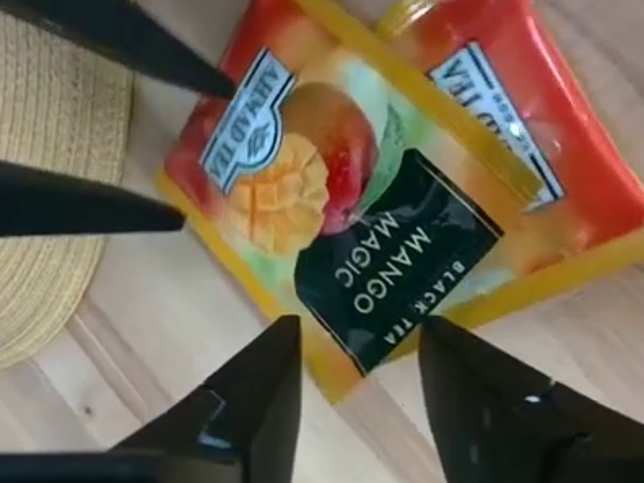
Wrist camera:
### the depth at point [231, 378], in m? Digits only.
0.076

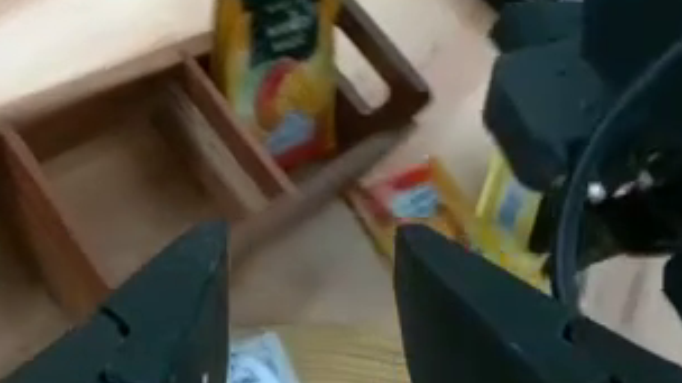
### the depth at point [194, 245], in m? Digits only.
0.095

